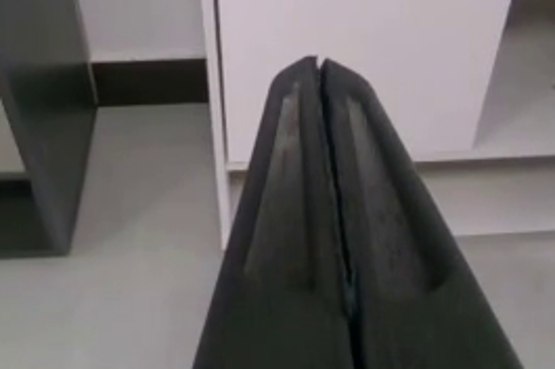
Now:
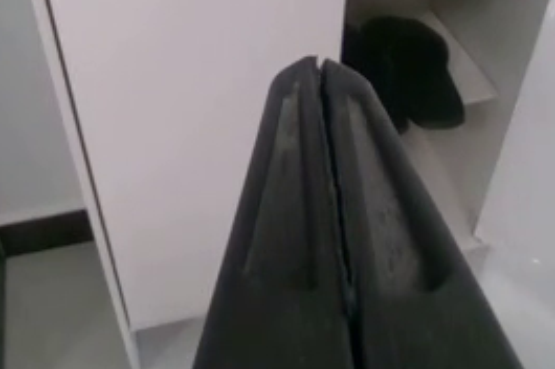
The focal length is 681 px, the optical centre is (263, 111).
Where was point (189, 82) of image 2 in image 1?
out of view
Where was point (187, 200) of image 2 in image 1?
out of view
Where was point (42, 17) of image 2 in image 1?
out of view
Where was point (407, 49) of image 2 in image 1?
out of view
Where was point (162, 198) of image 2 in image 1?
out of view
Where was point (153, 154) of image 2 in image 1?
out of view
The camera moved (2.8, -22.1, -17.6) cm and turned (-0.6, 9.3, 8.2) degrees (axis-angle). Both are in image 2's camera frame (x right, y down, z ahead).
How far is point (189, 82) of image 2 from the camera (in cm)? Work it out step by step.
Same point in image 1: out of view, so can't triangulate
Depth by eye ≈ 68.2 cm
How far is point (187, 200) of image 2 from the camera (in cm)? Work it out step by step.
Same point in image 1: out of view, so can't triangulate
Depth by eye ≈ 79.0 cm
